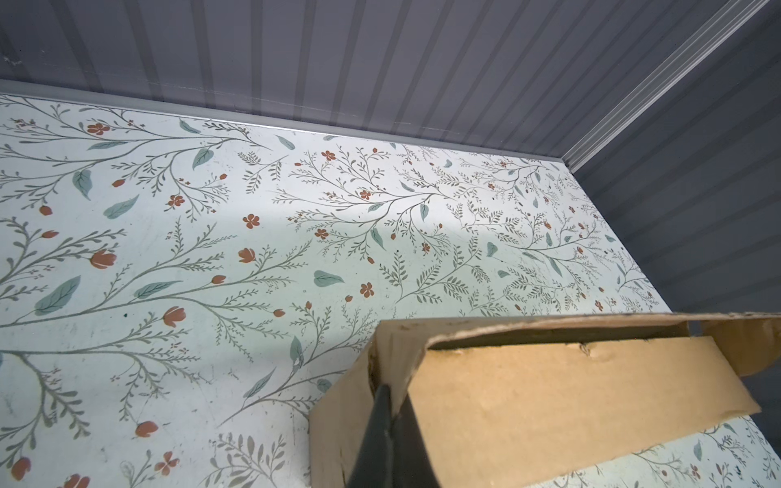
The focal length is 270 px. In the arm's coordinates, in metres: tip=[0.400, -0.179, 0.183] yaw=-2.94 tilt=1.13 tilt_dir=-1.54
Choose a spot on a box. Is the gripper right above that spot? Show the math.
Box: at (524, 399)
Going straight down, the gripper lands at: (324, 432)
Gap right in the image ≈ 0.068 m
Gap up in the image ≈ 0.005 m
Image right, in the arm's axes = (cos(yaw), sin(yaw)) = (cos(-2.94), sin(-2.94)) = (-0.980, -0.200)
Image up, in the arm's axes = (-sin(yaw), cos(yaw)) = (0.200, -0.980)
Move = gap right × image right + gap up × image up = 0.068 × (-0.980, -0.200) + 0.005 × (0.200, -0.980) = (-0.066, -0.019) m
New position = tip + move = (0.400, -0.179) + (-0.066, -0.019) = (0.334, -0.198) m
Length of the move = √((-0.066)² + (-0.019)²) = 0.069 m
Lined up (within 0.02 m)? 0.069 ≥ 0.02, so no
